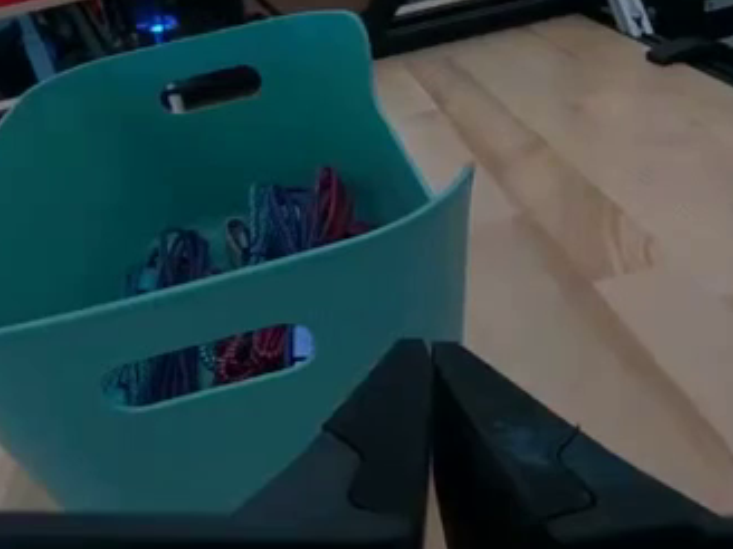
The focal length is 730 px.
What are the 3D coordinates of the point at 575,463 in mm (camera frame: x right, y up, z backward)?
(20, -18, -69)

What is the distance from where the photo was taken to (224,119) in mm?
422

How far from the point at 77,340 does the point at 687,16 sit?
73.3 cm

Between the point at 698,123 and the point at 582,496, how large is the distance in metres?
0.478

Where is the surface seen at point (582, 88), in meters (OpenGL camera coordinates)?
(0.170, 0.148, -0.565)

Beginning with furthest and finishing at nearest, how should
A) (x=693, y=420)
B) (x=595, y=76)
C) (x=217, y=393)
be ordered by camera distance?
(x=595, y=76)
(x=693, y=420)
(x=217, y=393)

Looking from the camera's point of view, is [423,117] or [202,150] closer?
[202,150]

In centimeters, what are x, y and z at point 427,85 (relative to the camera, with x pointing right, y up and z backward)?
(5.4, 16.5, -62.6)

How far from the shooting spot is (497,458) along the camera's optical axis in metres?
0.072

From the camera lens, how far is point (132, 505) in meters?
0.247

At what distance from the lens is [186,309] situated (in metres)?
0.199

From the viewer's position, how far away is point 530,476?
67 mm

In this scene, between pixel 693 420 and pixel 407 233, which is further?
pixel 693 420

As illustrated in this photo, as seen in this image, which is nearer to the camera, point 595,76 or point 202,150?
point 202,150

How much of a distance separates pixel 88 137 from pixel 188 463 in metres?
0.235

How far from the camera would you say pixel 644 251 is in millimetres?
374

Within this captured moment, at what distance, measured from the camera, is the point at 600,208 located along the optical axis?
1.356 feet

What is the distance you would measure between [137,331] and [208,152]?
25.1cm

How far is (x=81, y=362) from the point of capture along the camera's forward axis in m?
0.202

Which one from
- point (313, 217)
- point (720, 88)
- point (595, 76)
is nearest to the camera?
point (313, 217)

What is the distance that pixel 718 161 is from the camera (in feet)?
1.416

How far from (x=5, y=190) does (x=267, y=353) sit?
0.137 metres

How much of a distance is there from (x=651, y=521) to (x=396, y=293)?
15.6 cm
